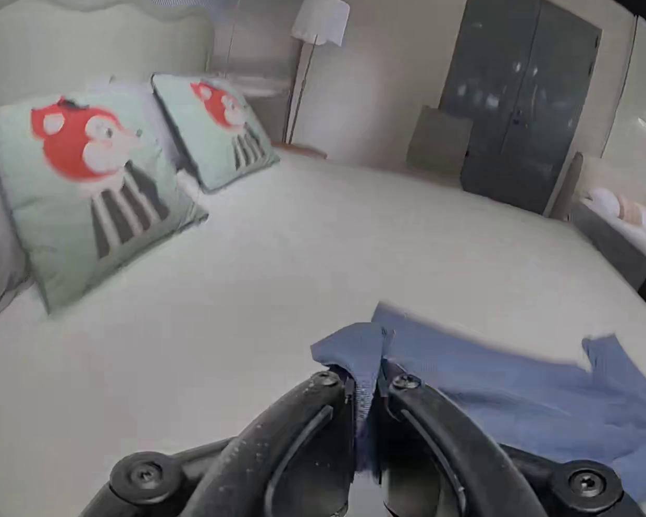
Depth estimate for the spot at pixel [478, 360], please. Answer in a sentence. The range from the camera to the spot at pixel [478, 360] is 40.2 cm.
Looking at this photo, is the spot at pixel [472, 170] or the spot at pixel [214, 383] farther from where the picture was taken? Answer in a sentence. Measured from the camera, the farther of the spot at pixel [472, 170] and the spot at pixel [214, 383] is the spot at pixel [472, 170].
does the spot at pixel [123, 203] sit further than 30 cm away from the lens Yes
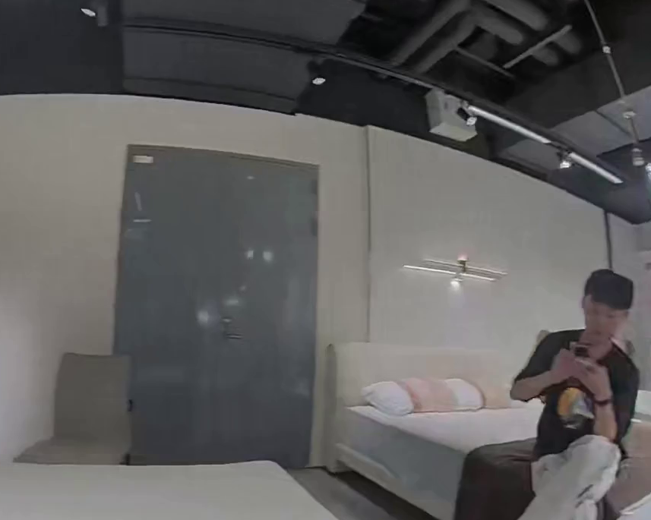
Depth estimate for the spot at pixel [319, 326], please. Answer in a sentence. The range from the camera to the spot at pixel [319, 326] is 316.9 cm.
Looking at this photo, is the spot at pixel [598, 255] or the spot at pixel [401, 275] farther from where the picture was taken? Answer in a sentence. Measured from the camera, the farther of the spot at pixel [598, 255] and the spot at pixel [401, 275] is the spot at pixel [598, 255].
does the spot at pixel [452, 121] sit further than 240 cm away from the lens Yes
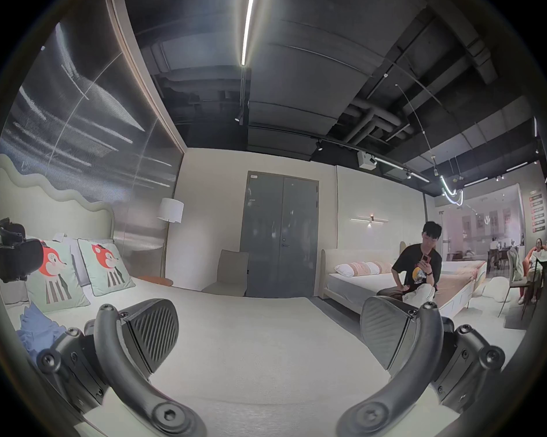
Depth estimate for the spot at pixel [232, 186], please. Answer in a sentence. The range from the camera to the spot at pixel [232, 186] is 296.2 cm.
Looking at this photo, is the spot at pixel [232, 146] or the spot at pixel [159, 119] farther from where the picture was taken? Answer in a sentence. Measured from the camera, the farther of the spot at pixel [232, 146] and the spot at pixel [159, 119] is the spot at pixel [232, 146].
does the spot at pixel [316, 271] sit further than 400 cm away from the lens No
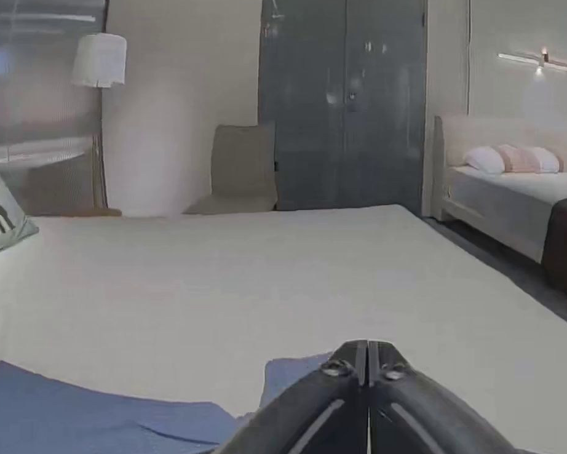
Depth estimate for the spot at pixel [178, 386], please. Answer in a sentence. The range from the camera to the spot at pixel [178, 386] is 46.0 cm.
Looking at this photo, is the spot at pixel [231, 268] or the spot at pixel [284, 218] farther from where the picture was taken? Answer in a sentence. Measured from the camera, the farther of the spot at pixel [231, 268] and the spot at pixel [284, 218] is the spot at pixel [284, 218].
does the spot at pixel [114, 115] sit further than 100 cm away from the lens Yes
